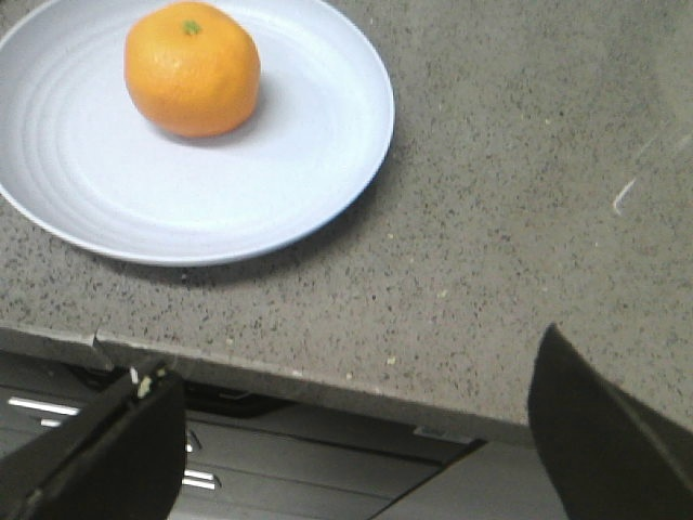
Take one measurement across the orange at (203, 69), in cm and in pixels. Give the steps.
Real size ≈ 7.2 cm
Edge pixels: (123, 69), (260, 69)
Size in the image = 260 - 123 = 137 px
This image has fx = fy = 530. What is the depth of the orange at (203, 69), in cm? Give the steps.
Distance = focal length * real size / size in the image = 530 * 7.2 / 137 = 27.9 cm
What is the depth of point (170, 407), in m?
0.109
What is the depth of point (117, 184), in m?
0.297
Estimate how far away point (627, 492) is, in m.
0.080
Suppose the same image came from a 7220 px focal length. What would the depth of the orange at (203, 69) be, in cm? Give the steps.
Distance = focal length * real size / size in the image = 7220 * 7.2 / 137 = 379.4 cm
